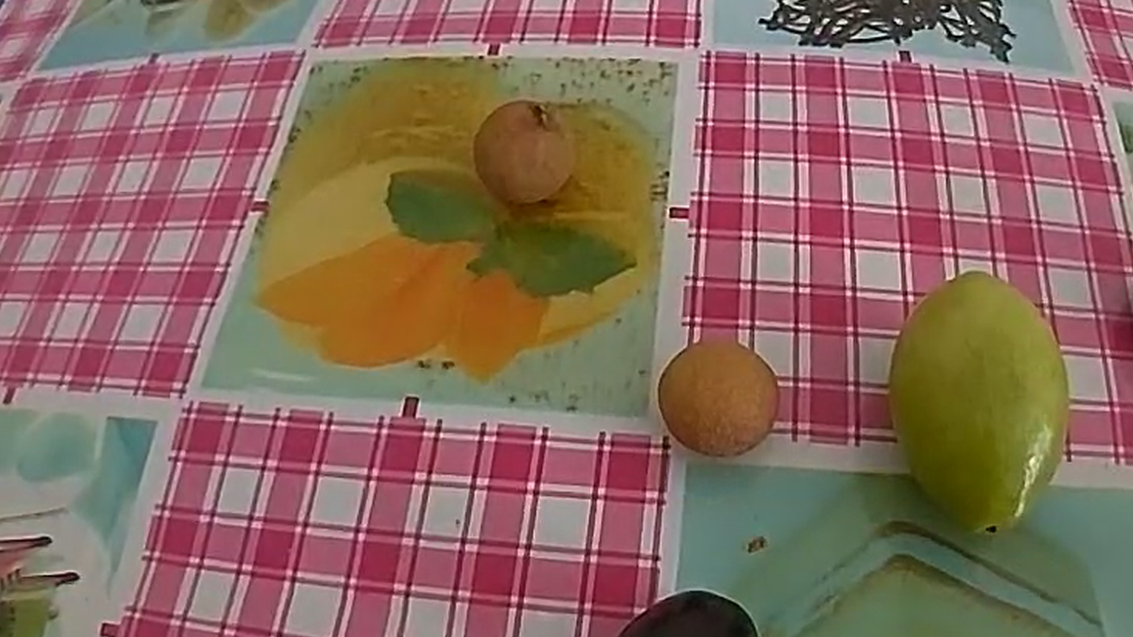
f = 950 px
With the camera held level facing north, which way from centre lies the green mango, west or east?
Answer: East
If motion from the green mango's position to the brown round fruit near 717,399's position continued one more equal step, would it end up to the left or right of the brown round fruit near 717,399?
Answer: Left
